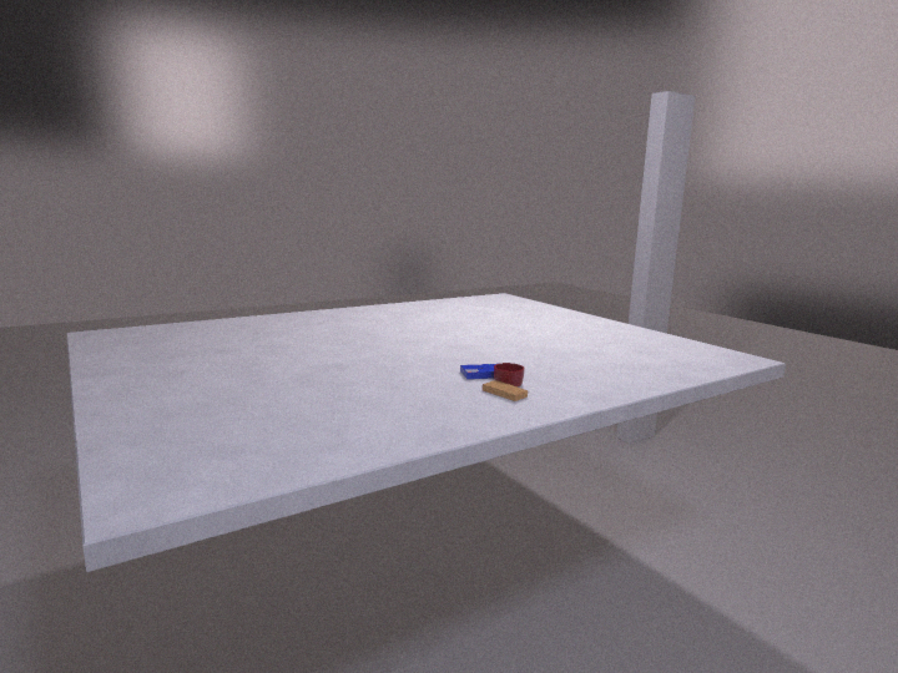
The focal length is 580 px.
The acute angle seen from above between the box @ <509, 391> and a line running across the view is 45 degrees.
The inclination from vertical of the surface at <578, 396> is 90 degrees.
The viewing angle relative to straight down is 76 degrees.
